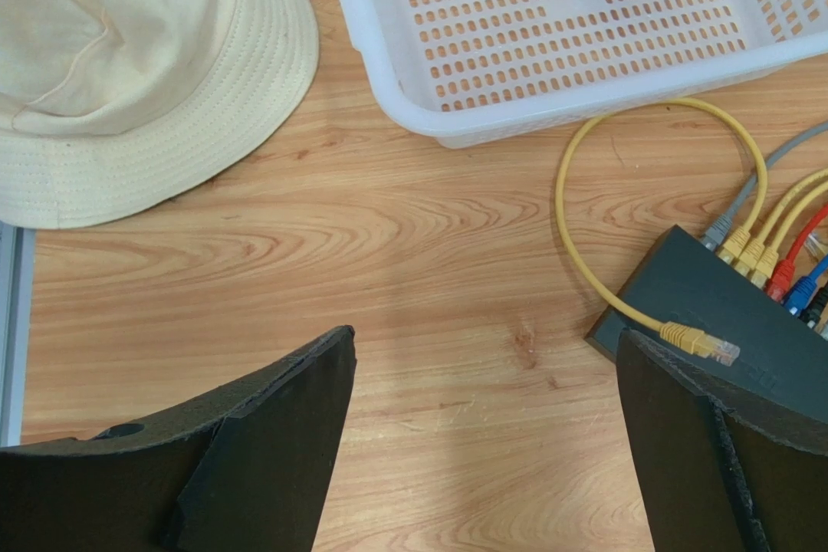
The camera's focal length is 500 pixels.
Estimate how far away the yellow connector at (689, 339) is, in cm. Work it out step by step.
Actual span ≈ 5.5 cm
Edges: (660, 330), (737, 356)
Apparent span = √((737 − 660)² + (356 − 330)²) = 81 px
Distance = focal length × actual span / apparent span = 500 × 5.5 / 81 = 34.0 cm
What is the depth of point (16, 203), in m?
0.330
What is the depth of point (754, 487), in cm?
7.3
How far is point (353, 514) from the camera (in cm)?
31.5
